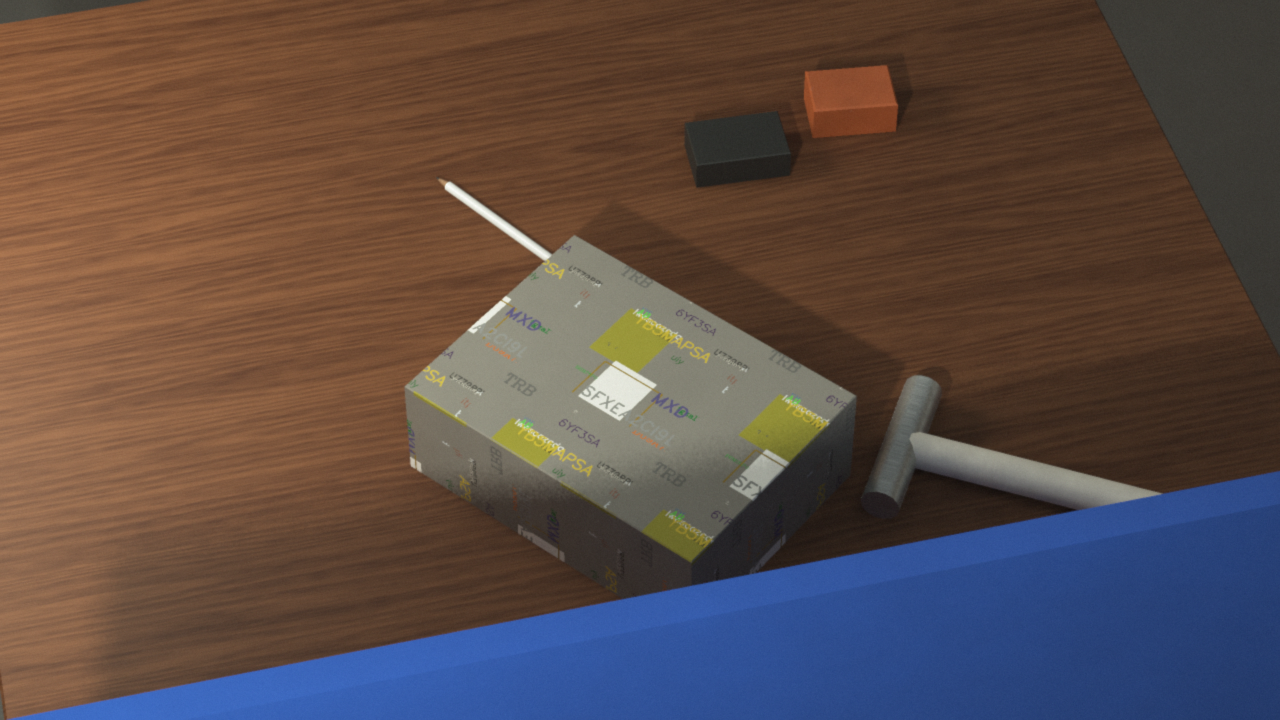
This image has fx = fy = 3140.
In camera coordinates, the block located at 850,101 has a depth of 2.34 m.
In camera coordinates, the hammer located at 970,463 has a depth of 2.12 m.
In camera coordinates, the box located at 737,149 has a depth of 2.32 m.
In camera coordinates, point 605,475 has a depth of 2.03 m.
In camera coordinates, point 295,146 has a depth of 2.35 m.
